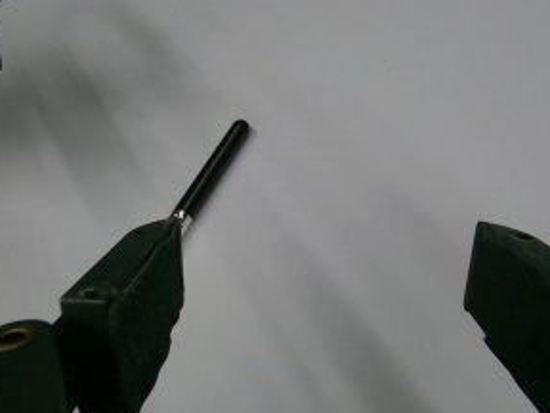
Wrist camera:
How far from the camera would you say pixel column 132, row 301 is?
7.2 centimetres
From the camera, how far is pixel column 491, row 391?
17.6 centimetres
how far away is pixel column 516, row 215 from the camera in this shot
21.6 centimetres
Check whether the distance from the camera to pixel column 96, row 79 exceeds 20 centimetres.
yes
